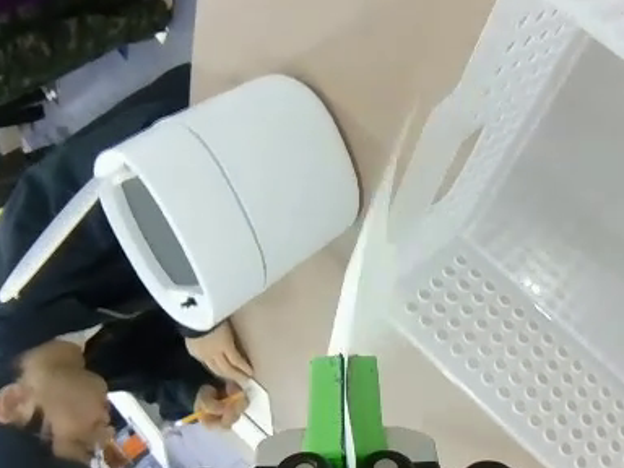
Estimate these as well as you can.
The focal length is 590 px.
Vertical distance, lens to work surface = 25.1 cm.
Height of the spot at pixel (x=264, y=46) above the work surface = 0.0 cm.
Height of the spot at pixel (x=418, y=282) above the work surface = 4.9 cm.
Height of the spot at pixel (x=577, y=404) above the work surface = 3.6 cm.
